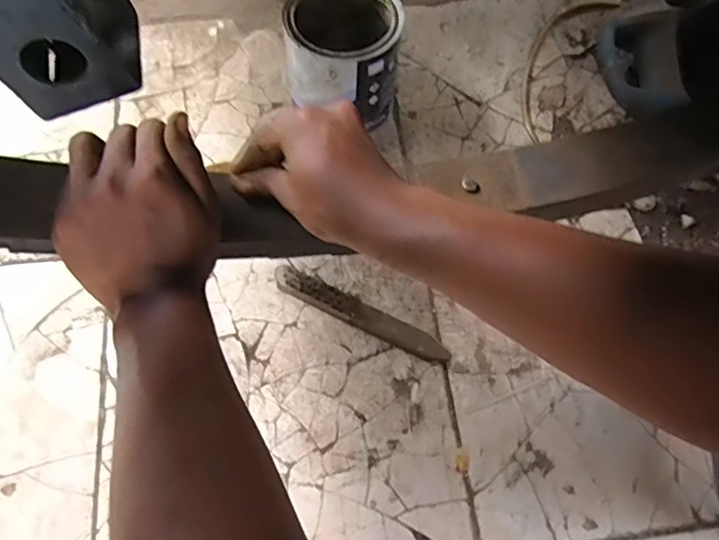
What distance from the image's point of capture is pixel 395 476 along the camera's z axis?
62.3cm

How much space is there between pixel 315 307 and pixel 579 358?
1.435 ft

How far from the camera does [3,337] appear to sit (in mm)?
665

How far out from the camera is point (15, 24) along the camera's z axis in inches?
8.60

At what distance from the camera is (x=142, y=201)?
0.339m

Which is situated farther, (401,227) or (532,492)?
(532,492)

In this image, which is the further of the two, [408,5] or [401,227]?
[408,5]

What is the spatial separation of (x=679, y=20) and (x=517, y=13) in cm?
23.3

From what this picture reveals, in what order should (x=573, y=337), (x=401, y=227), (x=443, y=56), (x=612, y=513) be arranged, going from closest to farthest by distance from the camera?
1. (x=573, y=337)
2. (x=401, y=227)
3. (x=612, y=513)
4. (x=443, y=56)

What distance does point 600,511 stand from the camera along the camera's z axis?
0.610m

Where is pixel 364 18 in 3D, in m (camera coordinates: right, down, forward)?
(0.006, -0.351, 0.784)

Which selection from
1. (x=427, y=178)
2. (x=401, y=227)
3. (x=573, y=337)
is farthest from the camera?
(x=427, y=178)

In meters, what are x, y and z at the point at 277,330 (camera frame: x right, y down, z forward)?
(-0.100, 0.074, 0.689)

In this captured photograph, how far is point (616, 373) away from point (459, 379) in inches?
15.34

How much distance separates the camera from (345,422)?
0.648 meters

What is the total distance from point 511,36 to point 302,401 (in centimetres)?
63.3

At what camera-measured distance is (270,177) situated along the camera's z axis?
1.326ft

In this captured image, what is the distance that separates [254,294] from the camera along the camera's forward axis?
706mm

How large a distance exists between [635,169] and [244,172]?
33.7 centimetres

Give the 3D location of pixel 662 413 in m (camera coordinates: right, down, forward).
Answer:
(0.149, 0.070, 0.276)

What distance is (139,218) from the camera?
0.341 metres

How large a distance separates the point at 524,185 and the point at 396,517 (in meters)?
0.376

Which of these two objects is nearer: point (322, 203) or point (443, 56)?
point (322, 203)
